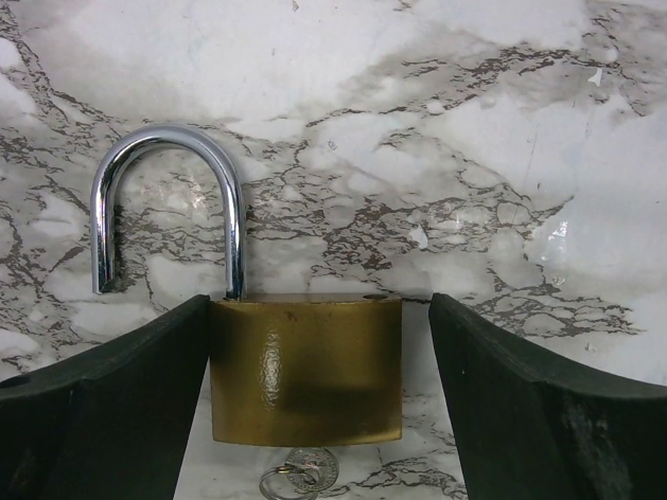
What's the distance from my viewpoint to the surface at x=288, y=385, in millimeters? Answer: 131 mm
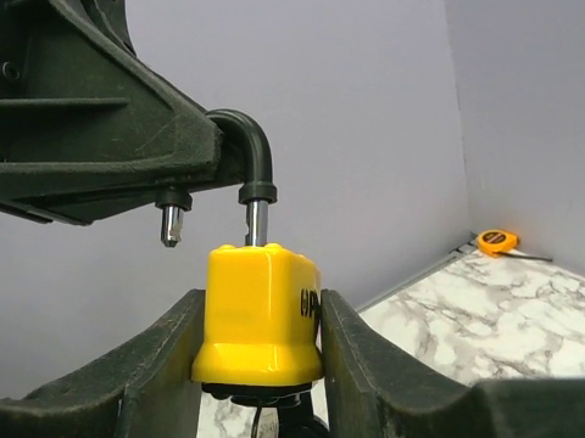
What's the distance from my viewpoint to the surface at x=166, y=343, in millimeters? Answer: 99 mm
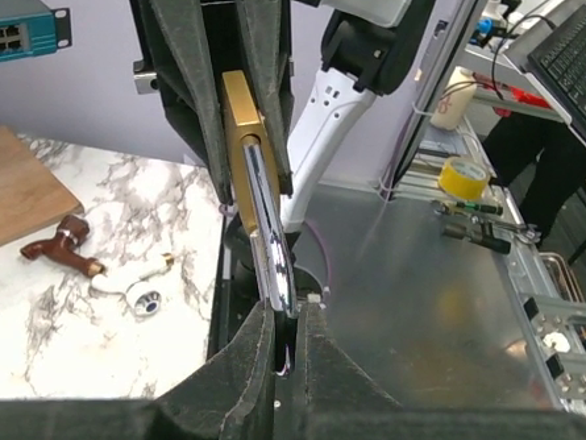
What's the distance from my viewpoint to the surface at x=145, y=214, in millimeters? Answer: 804 mm
